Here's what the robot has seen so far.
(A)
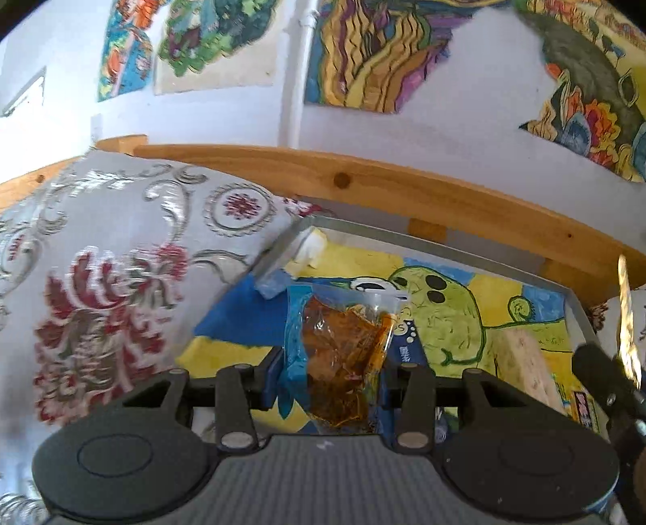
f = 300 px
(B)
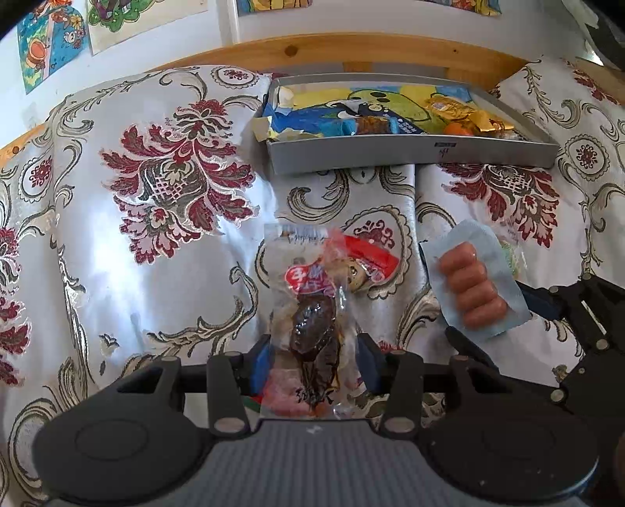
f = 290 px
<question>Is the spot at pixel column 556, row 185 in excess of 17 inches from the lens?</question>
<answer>no</answer>
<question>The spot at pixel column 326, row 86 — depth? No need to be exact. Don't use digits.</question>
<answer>sixteen inches</answer>
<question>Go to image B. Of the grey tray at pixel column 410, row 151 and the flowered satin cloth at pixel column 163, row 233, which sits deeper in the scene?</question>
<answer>the grey tray</answer>
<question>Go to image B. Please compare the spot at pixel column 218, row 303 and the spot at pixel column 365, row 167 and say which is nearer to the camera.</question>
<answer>the spot at pixel column 218, row 303</answer>
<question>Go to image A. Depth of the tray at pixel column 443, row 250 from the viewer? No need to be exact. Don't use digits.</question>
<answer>thirteen inches</answer>
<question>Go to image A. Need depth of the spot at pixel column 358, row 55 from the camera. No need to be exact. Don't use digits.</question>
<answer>twelve inches</answer>
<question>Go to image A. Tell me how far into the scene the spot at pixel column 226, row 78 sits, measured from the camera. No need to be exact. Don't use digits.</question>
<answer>fifteen inches</answer>
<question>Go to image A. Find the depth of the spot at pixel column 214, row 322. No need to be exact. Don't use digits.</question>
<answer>eight inches</answer>
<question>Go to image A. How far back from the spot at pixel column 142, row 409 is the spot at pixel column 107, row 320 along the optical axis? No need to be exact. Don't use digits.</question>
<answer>five inches</answer>
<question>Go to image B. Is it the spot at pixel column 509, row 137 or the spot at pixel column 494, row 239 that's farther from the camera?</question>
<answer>the spot at pixel column 509, row 137</answer>
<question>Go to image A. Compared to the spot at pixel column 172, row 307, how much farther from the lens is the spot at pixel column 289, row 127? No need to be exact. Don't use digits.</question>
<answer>seven inches</answer>
